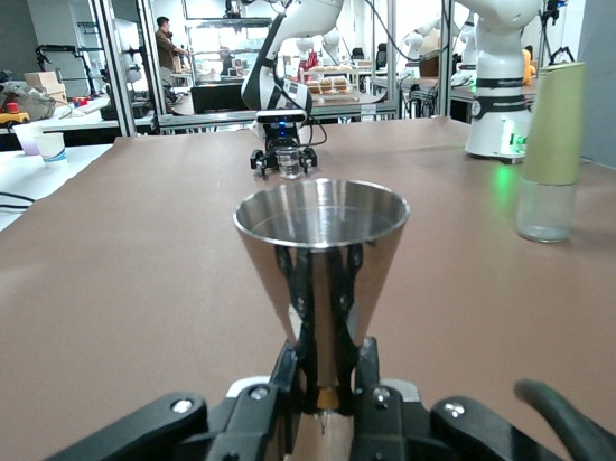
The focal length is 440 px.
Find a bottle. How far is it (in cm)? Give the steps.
Pixel: (551, 163)
Edges: (541, 241), (563, 64)
Size in pixels = sqrt((563 - 541)^2 + (241 - 64)^2) = 178 px
True size: about 23.5 cm
Distance from the camera = focal length * true size / size in pixels = 440 * 23.5 / 178 = 58.1 cm
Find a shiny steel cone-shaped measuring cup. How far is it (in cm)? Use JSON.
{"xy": [343, 263], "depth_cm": 10.2}
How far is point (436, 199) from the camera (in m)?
0.794
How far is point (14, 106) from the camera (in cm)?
188.9
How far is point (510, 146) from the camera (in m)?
1.022
